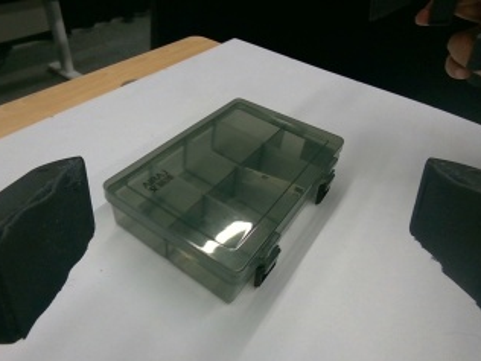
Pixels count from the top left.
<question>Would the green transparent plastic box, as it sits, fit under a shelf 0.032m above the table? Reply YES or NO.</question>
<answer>NO</answer>
